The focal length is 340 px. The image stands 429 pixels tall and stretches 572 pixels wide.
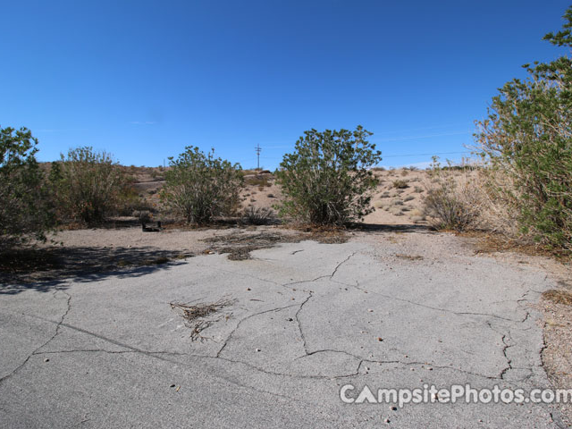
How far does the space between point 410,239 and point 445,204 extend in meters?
2.56

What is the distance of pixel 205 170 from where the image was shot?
41.6ft

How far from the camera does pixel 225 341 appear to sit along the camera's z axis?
10.6 feet

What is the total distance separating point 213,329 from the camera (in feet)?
11.4

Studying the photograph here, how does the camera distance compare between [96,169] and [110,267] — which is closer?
[110,267]

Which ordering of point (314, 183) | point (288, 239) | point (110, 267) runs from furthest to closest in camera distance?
point (314, 183) → point (288, 239) → point (110, 267)

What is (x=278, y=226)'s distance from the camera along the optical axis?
38.4ft

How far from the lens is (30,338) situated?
10.4 ft

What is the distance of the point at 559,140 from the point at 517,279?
7.30ft

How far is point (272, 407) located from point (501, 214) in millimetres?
7403

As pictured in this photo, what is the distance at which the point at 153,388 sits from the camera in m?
2.48

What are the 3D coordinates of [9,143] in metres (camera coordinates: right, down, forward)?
(-4.79, -1.23, 5.74)

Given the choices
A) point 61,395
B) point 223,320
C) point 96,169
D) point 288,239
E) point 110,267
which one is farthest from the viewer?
point 96,169

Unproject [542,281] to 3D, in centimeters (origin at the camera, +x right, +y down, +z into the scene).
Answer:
(372, 98, 507)

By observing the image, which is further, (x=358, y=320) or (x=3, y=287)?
(x=3, y=287)

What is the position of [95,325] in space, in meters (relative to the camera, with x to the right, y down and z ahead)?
(-1.99, 1.16, 3.49)

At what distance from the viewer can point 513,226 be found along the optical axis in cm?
748

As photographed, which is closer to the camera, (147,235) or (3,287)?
(3,287)

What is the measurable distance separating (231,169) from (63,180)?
582cm

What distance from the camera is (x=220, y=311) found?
3.94 metres

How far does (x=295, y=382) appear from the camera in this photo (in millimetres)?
2602

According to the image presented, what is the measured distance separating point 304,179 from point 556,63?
674cm

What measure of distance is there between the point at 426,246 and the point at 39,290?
753 centimetres
